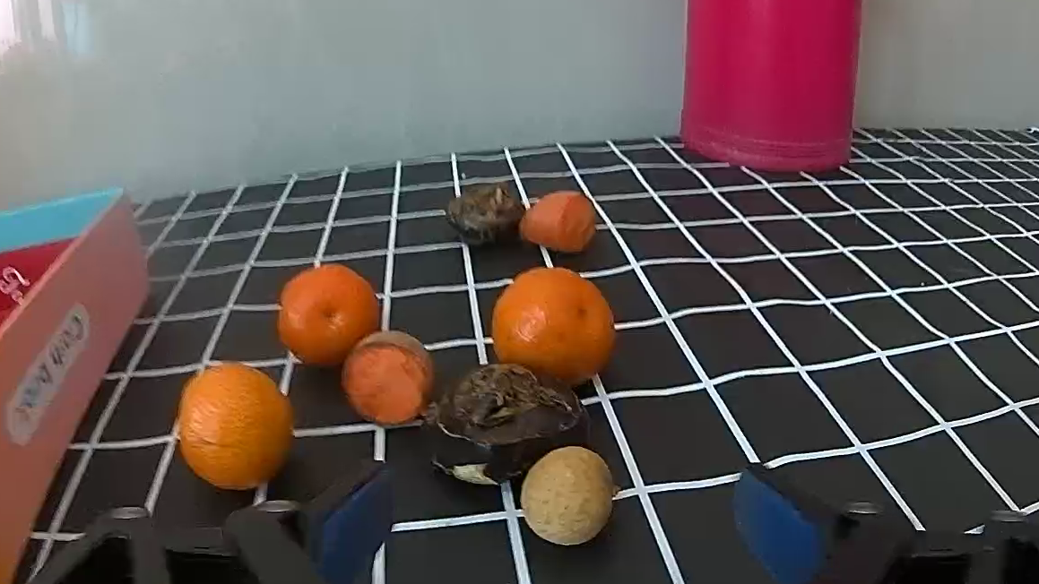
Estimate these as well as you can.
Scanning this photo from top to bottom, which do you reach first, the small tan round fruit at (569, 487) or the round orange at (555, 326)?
the round orange

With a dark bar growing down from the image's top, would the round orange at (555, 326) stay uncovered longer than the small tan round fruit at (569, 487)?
no

